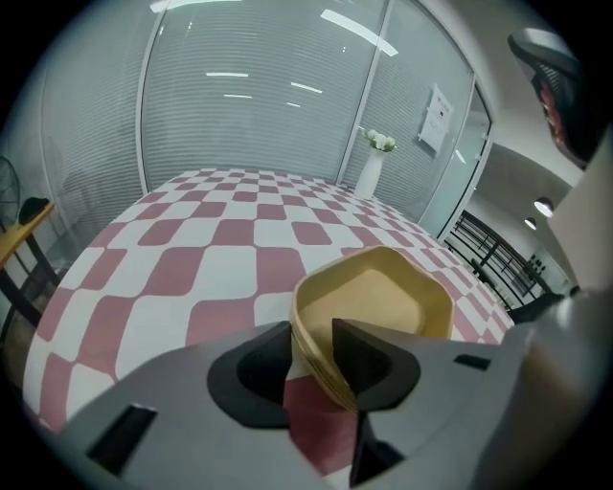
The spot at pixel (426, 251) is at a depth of 13.7 in.
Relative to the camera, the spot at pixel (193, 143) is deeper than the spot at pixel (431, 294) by 13.2 in.
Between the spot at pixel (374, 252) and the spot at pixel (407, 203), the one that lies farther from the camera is the spot at pixel (407, 203).
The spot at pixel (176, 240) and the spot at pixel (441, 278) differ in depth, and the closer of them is the spot at pixel (176, 240).
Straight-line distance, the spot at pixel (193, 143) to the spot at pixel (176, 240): 25.1 in.
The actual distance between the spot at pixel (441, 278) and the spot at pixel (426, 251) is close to 4.8 in.
